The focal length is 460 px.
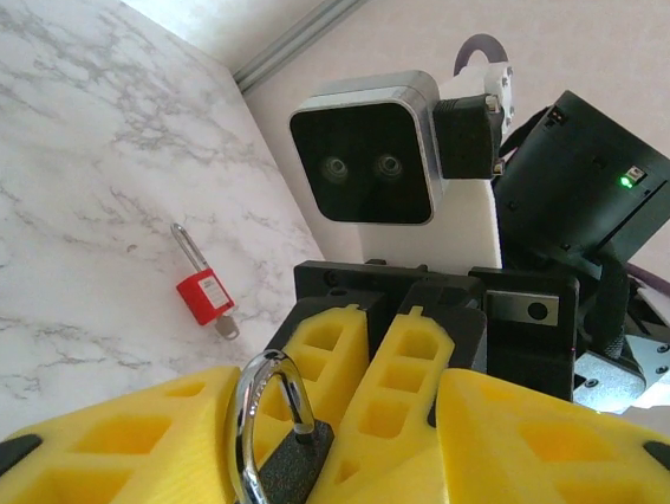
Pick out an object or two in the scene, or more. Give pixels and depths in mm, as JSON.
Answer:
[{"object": "red padlock", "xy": [203, 294], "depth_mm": 427}, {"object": "marble table", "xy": [67, 202], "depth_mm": 369}]

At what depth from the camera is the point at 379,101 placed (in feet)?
0.405

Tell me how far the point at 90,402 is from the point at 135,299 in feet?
0.322

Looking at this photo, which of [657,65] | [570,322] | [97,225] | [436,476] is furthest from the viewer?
[657,65]

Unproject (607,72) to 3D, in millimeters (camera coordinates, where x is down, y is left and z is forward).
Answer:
(-270, -412, 685)

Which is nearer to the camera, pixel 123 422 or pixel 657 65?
pixel 123 422

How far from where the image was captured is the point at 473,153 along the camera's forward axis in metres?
0.131

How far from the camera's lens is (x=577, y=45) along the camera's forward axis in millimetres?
700

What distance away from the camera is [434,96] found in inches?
5.16

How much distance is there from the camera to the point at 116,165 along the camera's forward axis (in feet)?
1.460

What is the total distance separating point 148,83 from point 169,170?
0.463 ft

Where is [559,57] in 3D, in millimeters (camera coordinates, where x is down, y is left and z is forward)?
(-303, -350, 709)

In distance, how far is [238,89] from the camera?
0.856 meters

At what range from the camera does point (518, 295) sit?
14.5 centimetres

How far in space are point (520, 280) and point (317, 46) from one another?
818 millimetres

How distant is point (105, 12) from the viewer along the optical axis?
0.576 metres

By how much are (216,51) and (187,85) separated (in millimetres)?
183

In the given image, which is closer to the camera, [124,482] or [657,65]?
[124,482]
